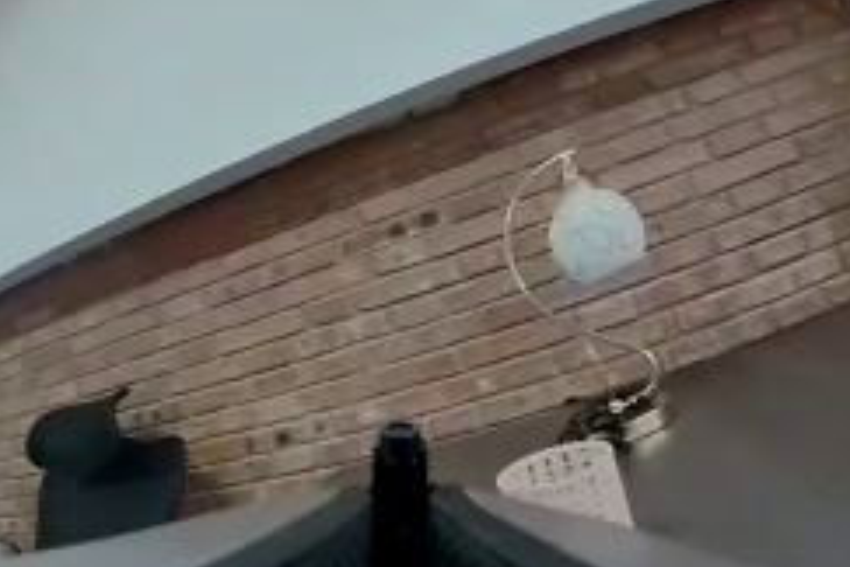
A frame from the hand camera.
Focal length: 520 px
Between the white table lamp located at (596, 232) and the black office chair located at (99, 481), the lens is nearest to the white table lamp.
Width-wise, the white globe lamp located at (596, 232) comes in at 13 cm.
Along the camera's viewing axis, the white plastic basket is 32 cm out.
